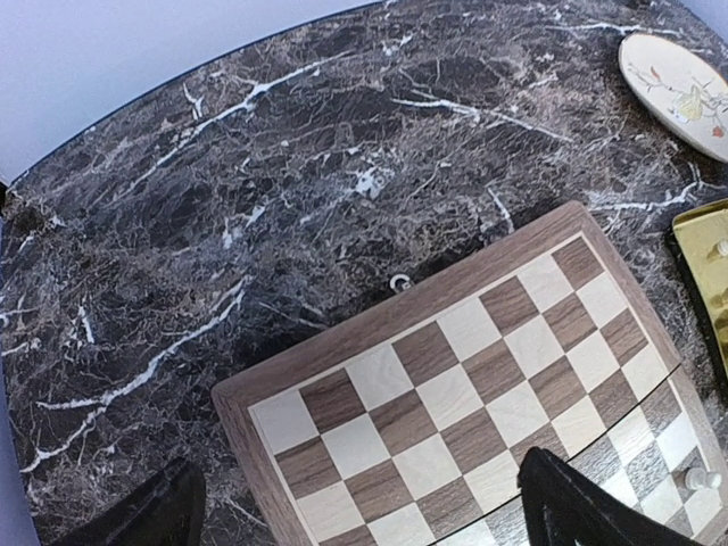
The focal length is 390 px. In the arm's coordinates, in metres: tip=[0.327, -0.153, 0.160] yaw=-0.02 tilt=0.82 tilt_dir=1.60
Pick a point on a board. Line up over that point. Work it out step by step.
Board: at (385, 432)
Spot straight below the gripper: (375, 454)
Error right in the picture ≈ 0.006 m
Error up in the picture ≈ 0.013 m
Picture right, in the arm's axes = (cos(yaw), sin(yaw)) = (cos(-0.02), sin(-0.02)) = (1.000, -0.020)
Picture up, in the arm's axes = (-sin(yaw), cos(yaw)) = (0.020, 1.000)
Move = error right * picture right + error up * picture up = 0.006 * (1.000, -0.020) + 0.013 * (0.020, 1.000) = (0.006, 0.013) m
New position = tip + move = (0.327, -0.153) + (0.006, 0.013) = (0.333, -0.140) m
Distance to move = sqrt(0.006^2 + 0.013^2) = 0.014 m
Already lined up (within 0.02 m)? 0.014 < 0.02, so yes
